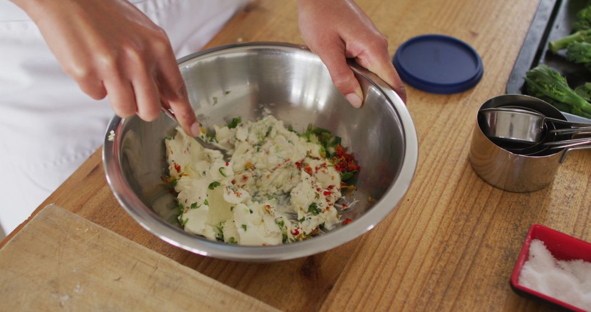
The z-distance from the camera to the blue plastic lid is 67 cm.
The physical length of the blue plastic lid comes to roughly 10 cm.
